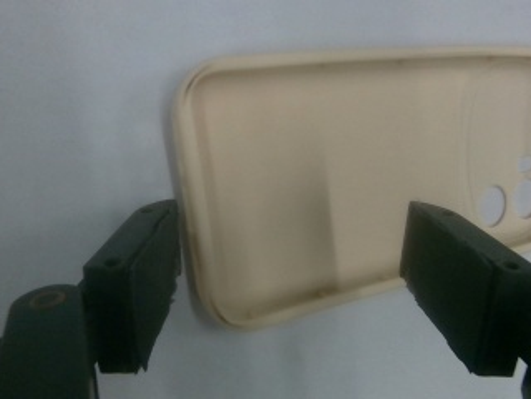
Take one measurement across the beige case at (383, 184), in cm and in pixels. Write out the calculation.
Actual size ≈ 8.5 cm
Opposite edges: (374, 51), (390, 287)
Size in the image = √((390 − 374)² + (287 − 51)²) = 237 px
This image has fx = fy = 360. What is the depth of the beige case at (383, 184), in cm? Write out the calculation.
Depth = focal length × actual size / size in the image = 360 × 8.5 / 237 = 12.9 cm
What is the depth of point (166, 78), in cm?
10.5
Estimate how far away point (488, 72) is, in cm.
14.5
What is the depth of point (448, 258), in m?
0.079
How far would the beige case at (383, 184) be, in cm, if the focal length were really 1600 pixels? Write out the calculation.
Depth = focal length × actual size / size in the image = 1600 × 8.5 / 237 = 57.4 cm
